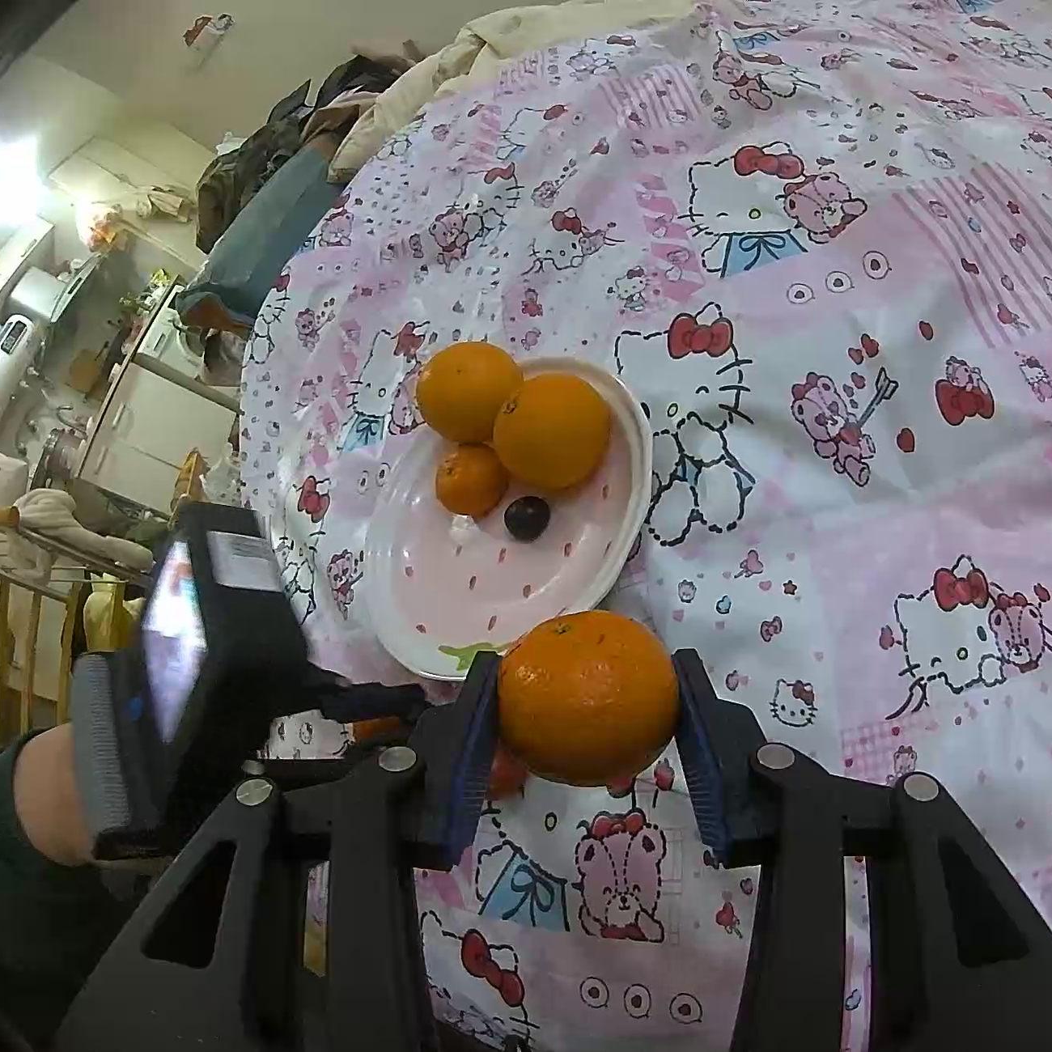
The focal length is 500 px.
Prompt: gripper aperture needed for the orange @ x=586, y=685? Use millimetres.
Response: 38 millimetres

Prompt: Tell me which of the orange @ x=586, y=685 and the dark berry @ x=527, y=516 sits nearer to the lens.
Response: the orange

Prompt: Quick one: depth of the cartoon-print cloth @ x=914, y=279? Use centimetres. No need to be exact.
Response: 17 centimetres

